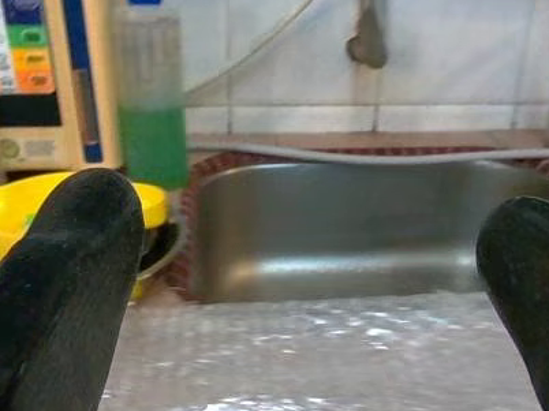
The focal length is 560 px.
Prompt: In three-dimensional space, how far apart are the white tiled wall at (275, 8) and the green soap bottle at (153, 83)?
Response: 233 mm

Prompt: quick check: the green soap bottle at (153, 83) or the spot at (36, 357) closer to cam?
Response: the spot at (36, 357)

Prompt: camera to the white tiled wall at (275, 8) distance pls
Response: 653 mm

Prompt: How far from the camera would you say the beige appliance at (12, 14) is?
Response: 463 mm

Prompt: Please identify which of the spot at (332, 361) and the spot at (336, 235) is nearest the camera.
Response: the spot at (332, 361)

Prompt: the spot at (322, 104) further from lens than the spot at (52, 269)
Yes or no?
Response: yes

